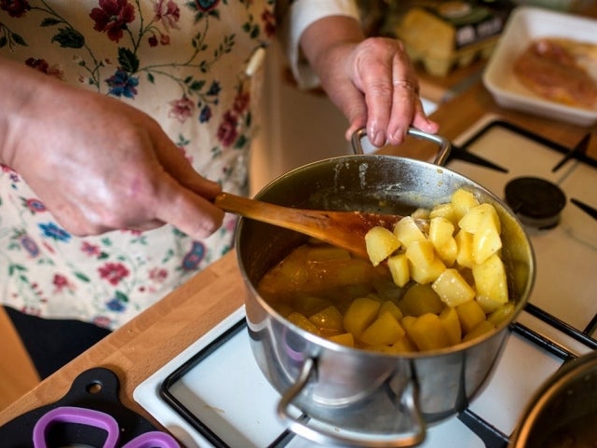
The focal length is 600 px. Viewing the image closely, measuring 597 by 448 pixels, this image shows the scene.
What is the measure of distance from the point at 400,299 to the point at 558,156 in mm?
493

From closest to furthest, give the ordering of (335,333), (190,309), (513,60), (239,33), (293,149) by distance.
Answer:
(335,333) → (190,309) → (239,33) → (513,60) → (293,149)

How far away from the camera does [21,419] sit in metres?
0.54

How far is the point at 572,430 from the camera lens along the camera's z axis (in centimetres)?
52

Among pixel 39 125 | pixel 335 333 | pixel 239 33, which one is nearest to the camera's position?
pixel 39 125

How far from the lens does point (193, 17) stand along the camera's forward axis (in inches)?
28.4

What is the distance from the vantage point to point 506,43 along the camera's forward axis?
46.2 inches

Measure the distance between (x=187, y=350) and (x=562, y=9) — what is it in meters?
1.18

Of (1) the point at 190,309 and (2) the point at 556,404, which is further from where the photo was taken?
(1) the point at 190,309

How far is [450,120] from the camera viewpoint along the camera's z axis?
3.33ft

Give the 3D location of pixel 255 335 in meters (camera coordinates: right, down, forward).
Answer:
(-0.04, 0.10, 0.51)

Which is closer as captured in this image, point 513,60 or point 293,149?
point 513,60

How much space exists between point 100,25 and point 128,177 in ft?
1.04

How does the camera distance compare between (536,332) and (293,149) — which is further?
(293,149)

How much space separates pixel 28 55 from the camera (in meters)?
0.64

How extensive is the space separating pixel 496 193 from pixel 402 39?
1.79ft

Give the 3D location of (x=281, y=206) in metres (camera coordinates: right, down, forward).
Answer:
(-0.02, -0.02, 0.57)

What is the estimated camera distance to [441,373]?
1.44 ft

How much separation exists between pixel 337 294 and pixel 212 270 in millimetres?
179

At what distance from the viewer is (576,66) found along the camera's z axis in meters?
1.15

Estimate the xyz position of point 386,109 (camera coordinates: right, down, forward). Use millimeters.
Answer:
(101, -131, 684)

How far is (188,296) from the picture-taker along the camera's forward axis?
682 millimetres

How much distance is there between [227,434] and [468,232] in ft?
0.96
